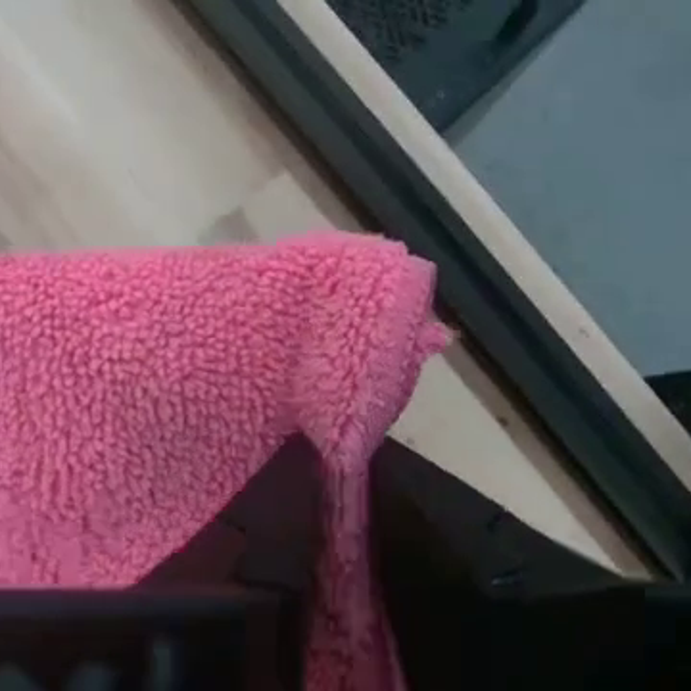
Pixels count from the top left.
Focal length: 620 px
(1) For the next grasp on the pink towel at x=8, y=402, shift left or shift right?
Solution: Left.
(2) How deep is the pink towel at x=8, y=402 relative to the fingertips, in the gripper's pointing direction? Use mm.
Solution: 11 millimeters.
